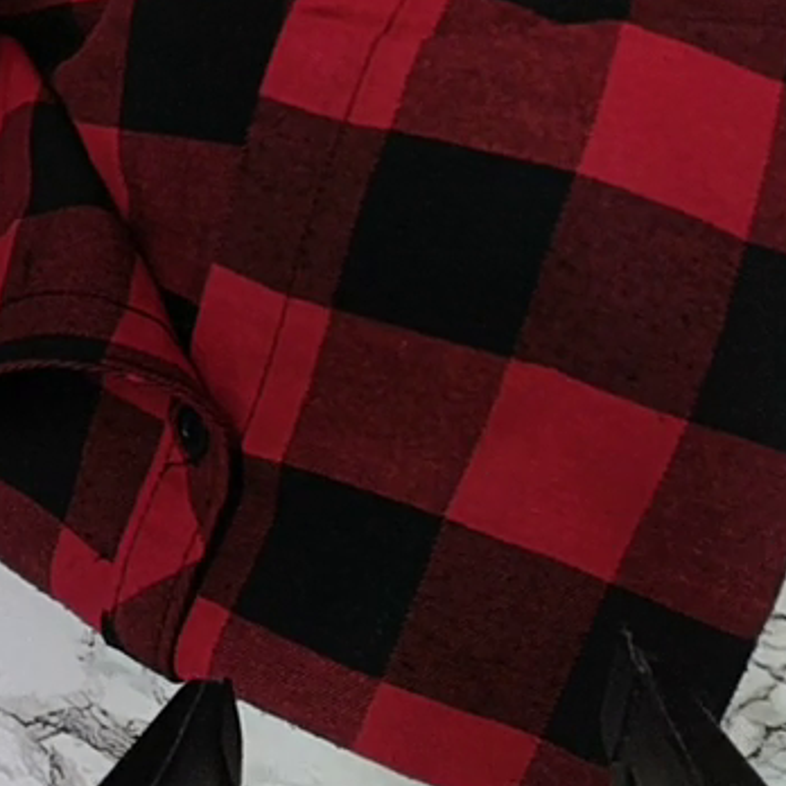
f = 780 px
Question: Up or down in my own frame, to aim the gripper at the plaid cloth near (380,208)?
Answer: up

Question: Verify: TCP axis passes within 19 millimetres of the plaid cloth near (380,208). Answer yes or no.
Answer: no

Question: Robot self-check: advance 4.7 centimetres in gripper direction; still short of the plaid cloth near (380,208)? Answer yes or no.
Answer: yes

